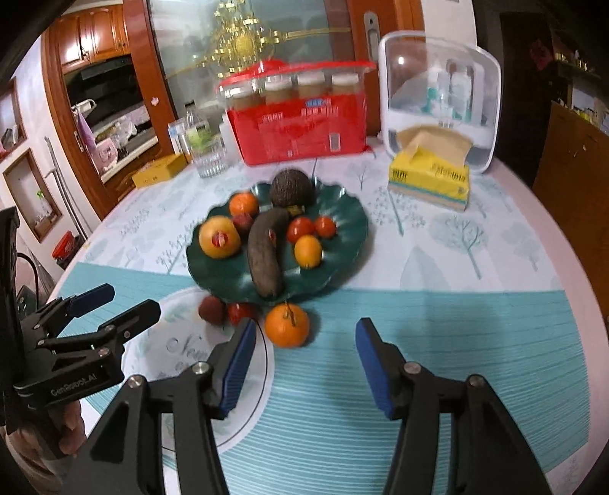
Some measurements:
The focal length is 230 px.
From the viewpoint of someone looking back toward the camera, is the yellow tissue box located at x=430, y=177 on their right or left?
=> Left.
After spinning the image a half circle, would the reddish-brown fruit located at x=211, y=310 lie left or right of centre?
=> Right.
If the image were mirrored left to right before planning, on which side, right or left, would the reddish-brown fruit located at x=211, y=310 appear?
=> Right.
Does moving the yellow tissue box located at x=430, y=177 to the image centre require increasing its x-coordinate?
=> No.
